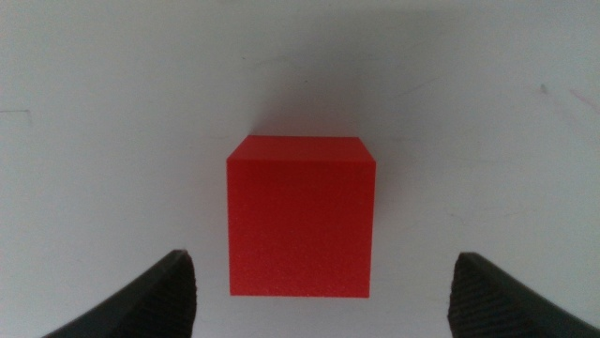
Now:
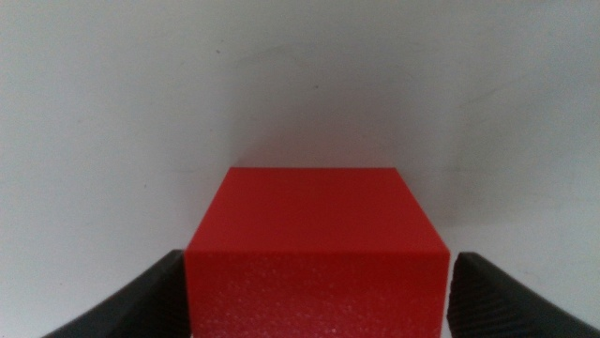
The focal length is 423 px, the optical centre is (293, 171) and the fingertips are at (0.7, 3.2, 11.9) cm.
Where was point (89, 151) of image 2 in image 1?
[155, 123]
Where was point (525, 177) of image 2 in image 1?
[446, 145]
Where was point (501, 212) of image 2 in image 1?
[431, 170]
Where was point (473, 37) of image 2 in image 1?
[406, 50]
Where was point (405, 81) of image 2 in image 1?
[363, 78]
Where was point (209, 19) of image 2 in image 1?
[238, 37]
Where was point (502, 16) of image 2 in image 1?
[423, 37]
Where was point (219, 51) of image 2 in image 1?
[244, 57]
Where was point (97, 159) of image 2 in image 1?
[160, 128]
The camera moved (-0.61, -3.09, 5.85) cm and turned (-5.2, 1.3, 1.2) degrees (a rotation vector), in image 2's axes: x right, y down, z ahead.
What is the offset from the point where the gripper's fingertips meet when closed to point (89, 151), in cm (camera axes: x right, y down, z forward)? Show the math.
In image 1: (155, 123)
Lens distortion: small
With the camera's turn undone = (155, 123) rotated by (5.2, -1.3, -1.2) degrees = (141, 86)
Parallax in y = 86 - 151 = -65 px
Pixels from centre = 86 - 171 = -85 px
Depth = (focal length * move down - pixels from centre * move ahead) / parallax = (423 * (-3.09) - (-85) * 5.85) / (-65) = (-1307.07 - (-497.25)) / (-65) = -809.82 / (-65) = 12.5 cm
Right of the camera = (x - centre x) * depth / focal length = (89 - 293) * 12.5 / 423 = -6.0 cm
Down from the camera = (y - centre y) * depth / focal length = (151 - 171) * 12.5 / 423 = -0.6 cm
Offset = (right, down, depth) - fingertips = (-6.0, -0.6, 12.5) - (0.7, 3.2, 11.9) = (-6.7, -3.8, 0.6) cm
Between the fingers? no
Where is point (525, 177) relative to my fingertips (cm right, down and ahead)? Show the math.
In image 1: (446, 145)
Lens distortion: small
With the camera's turn undone = (446, 145) rotated by (5.2, -1.3, -1.2) degrees = (436, 103)
Parallax in x = 436 - 525 = -89 px
Pixels from centre = 436 - 293 = 143 px
Depth = (focal length * move right - pixels from centre * move ahead) / parallax = (423 * (-0.61) - 143 * 5.85) / (-89) = (-258.03 - 836.55) / (-89) = -1094.58 / (-89) = 12.3 cm
Right of the camera = (x - centre x) * depth / focal length = (525 - 293) * 12.3 / 423 = 6.7 cm
Down from the camera = (y - centre y) * depth / focal length = (177 - 171) * 12.3 / 423 = 0.2 cm
Offset = (right, down, depth) - fingertips = (6.7, 0.2, 12.3) - (0.7, 3.2, 11.9) = (6.0, -3.0, 0.4) cm
Between the fingers? no
